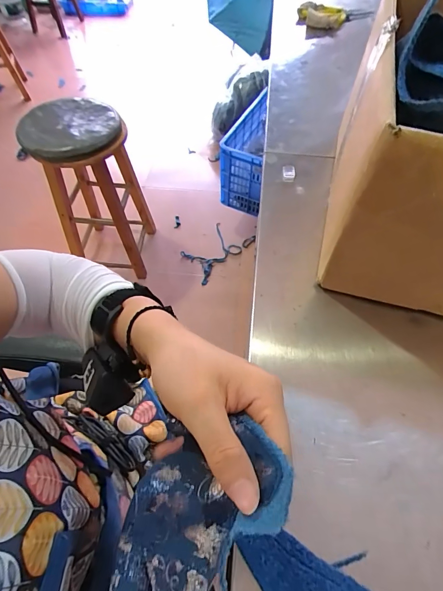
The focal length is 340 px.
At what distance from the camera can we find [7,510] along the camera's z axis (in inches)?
8.62

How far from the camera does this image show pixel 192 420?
0.586 feet

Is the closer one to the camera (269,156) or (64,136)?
(269,156)

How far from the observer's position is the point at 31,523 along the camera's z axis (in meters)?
0.228

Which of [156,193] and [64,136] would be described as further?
[156,193]

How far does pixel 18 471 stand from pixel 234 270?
4.199 ft

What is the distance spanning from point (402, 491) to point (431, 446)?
52 mm

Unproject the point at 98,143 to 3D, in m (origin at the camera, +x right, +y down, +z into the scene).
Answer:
(-0.344, -0.425, 0.953)

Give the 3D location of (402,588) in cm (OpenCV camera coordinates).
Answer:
(13.9, 22.4, 26.0)

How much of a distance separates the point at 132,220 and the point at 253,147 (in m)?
0.627

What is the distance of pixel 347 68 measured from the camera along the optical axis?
2.339 feet

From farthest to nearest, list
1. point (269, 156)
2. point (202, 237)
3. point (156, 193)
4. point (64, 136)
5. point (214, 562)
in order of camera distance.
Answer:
point (156, 193) → point (202, 237) → point (64, 136) → point (269, 156) → point (214, 562)

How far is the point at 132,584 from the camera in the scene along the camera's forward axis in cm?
16.2

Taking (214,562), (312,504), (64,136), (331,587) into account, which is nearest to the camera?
(214,562)

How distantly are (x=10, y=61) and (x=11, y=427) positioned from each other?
108.68 inches

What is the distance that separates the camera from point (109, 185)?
110.5cm

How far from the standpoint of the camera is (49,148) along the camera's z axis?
3.099 feet

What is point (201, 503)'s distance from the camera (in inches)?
6.76

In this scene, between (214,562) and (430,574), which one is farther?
(430,574)

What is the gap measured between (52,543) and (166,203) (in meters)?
1.588

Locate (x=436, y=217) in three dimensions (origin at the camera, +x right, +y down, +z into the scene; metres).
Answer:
(0.179, -0.065, 0.283)

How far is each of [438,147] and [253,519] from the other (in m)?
0.264

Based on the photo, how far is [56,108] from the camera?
40.61 inches
